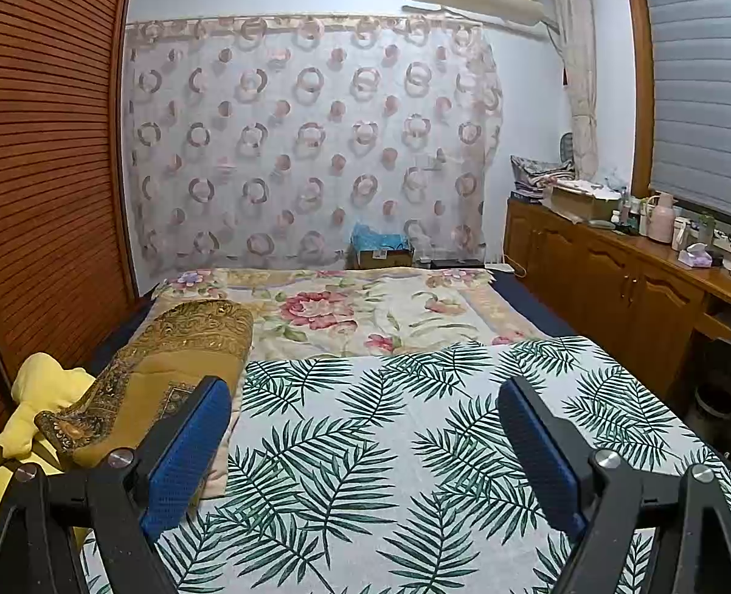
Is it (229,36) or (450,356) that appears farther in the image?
(229,36)

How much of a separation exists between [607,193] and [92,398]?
2176 mm

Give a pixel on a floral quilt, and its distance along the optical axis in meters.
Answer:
(349, 313), 1.232 meters

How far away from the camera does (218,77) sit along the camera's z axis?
5.586 ft

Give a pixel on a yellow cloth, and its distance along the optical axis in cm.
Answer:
(45, 392), 40.5 cm

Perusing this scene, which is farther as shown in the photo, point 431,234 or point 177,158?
point 431,234

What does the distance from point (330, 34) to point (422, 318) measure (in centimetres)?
163.6

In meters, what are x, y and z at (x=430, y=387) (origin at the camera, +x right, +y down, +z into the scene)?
(0.079, 0.110, 0.446)

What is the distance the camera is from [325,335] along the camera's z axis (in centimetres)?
108.9

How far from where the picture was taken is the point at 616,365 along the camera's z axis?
482 mm

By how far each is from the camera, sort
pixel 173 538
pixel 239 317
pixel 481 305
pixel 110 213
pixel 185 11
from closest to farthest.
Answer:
1. pixel 173 538
2. pixel 239 317
3. pixel 110 213
4. pixel 481 305
5. pixel 185 11

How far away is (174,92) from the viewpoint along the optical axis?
66.14 inches

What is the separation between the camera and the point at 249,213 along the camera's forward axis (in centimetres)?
204.8

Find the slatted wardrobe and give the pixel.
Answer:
[8, 179]

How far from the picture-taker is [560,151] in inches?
86.32

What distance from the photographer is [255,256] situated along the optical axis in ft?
7.041

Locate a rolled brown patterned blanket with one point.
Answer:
(173, 361)

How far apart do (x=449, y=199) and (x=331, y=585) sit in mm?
2217

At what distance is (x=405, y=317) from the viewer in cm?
122.0

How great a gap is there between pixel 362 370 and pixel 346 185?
177.8 cm

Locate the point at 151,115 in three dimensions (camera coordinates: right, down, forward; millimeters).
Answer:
(-1205, -1011, 1703)
